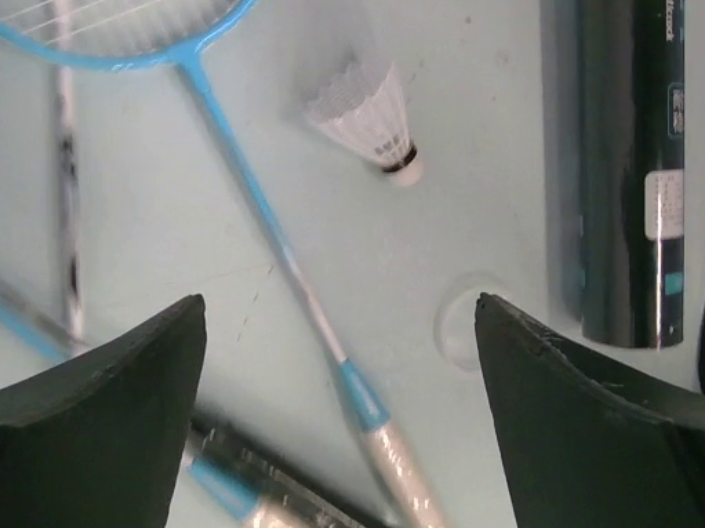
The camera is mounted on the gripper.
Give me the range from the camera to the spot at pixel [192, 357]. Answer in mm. Approximately 134 millimeters
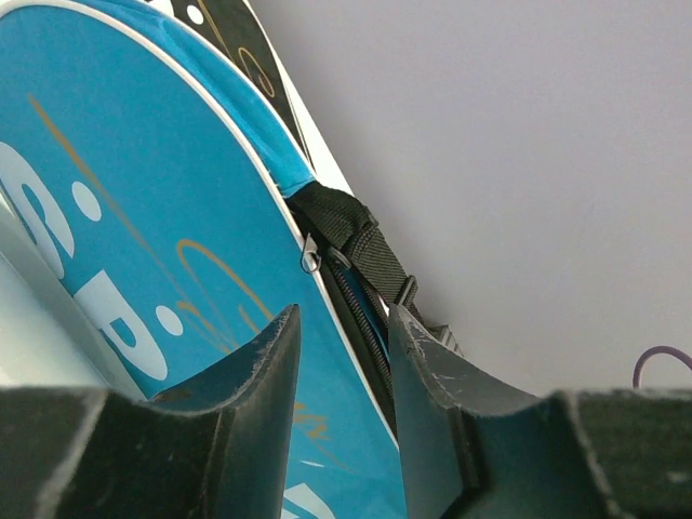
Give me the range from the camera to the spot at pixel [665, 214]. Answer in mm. Approximately 572 millimeters
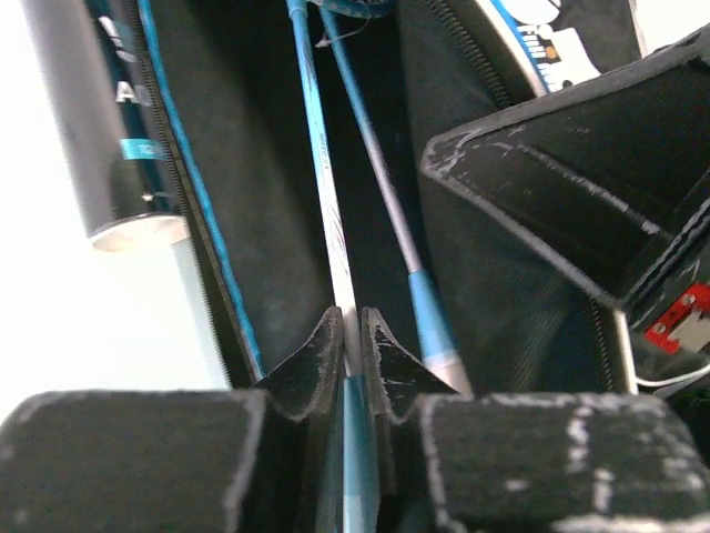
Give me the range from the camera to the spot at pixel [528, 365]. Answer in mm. Approximately 158 millimeters
